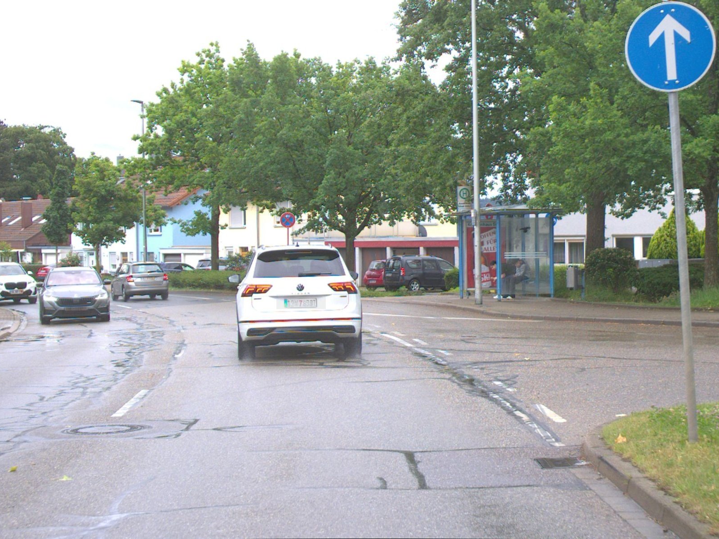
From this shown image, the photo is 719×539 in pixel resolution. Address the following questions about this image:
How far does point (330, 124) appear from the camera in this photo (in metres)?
56.0

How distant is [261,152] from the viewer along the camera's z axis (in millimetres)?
56878

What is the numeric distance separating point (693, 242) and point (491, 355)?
3731cm

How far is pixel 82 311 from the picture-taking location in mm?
40439

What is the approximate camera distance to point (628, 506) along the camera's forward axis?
889 cm

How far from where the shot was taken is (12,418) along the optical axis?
15152 mm

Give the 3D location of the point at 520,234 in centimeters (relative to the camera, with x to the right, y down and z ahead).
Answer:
(459, -100, 4388)

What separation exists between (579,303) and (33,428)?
25.2 metres

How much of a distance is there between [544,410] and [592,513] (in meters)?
5.53

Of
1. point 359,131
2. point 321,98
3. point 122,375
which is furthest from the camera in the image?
point 321,98

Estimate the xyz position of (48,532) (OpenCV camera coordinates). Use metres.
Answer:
(-1.71, 1.43, 8.47)

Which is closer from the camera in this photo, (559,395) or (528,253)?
(559,395)

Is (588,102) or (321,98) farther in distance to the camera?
(321,98)

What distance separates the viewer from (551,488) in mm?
9830

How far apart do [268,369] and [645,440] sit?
10354 millimetres

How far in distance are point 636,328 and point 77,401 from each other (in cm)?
1452

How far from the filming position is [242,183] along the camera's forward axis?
6784cm

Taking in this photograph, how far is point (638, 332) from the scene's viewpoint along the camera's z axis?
1069 inches

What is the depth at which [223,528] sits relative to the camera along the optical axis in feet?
27.4

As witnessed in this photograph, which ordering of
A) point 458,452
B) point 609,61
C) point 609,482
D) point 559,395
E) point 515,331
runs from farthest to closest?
1. point 609,61
2. point 515,331
3. point 559,395
4. point 458,452
5. point 609,482

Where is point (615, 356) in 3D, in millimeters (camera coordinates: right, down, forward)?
(3547, 1197, 21345)

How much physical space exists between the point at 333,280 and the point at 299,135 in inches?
1370
